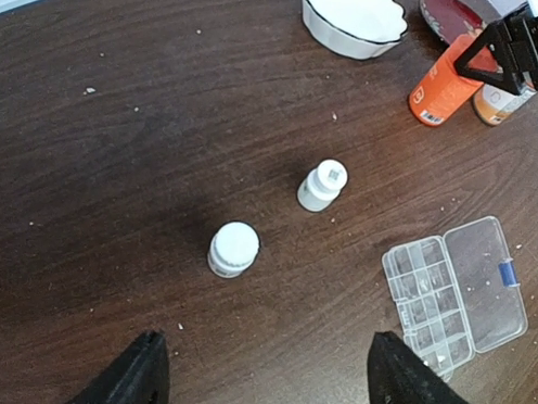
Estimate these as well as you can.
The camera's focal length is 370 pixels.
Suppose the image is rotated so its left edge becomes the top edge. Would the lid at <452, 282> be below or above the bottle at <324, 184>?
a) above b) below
b
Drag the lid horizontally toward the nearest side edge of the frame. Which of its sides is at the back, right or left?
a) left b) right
a
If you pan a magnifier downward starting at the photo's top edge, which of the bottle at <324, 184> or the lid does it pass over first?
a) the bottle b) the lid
a
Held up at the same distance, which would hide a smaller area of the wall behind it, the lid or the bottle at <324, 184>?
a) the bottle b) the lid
a
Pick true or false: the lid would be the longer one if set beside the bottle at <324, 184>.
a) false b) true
b
